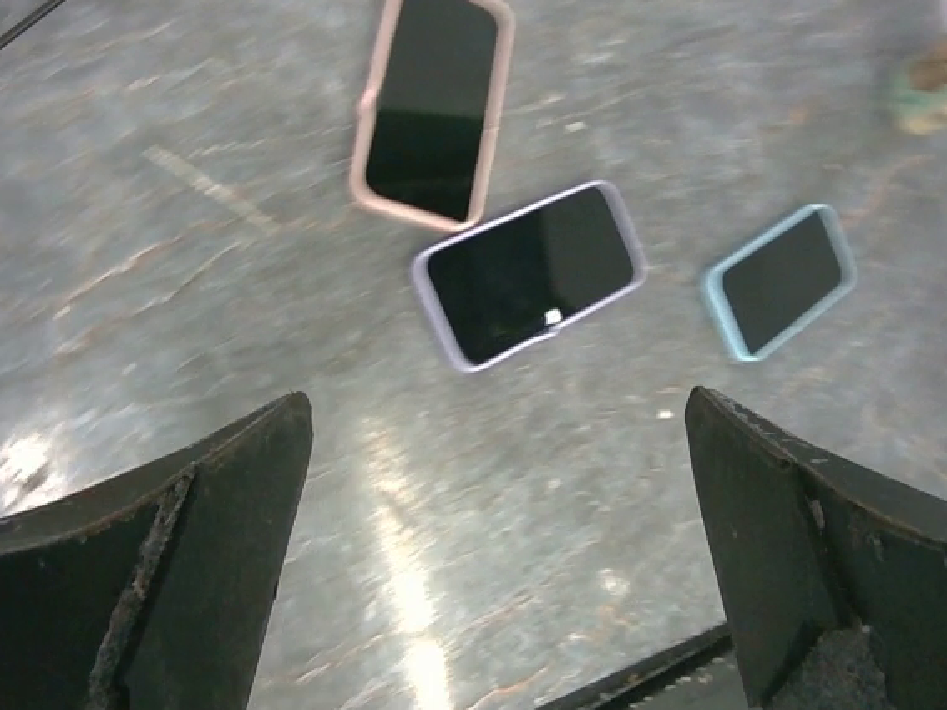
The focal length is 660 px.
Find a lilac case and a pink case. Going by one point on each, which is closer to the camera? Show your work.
Lilac case: pixel (617, 206), depth ≈ 43.4 cm
Pink case: pixel (364, 194), depth ≈ 35.4 cm
Compare the depths: 35.4 < 43.4
Answer: pink case
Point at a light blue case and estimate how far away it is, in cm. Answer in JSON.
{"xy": [714, 281], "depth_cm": 46.7}
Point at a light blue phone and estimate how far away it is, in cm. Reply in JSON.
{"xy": [794, 269], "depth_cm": 50.6}
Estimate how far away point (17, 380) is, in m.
0.284
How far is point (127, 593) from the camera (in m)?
0.078
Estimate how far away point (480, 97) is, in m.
0.395
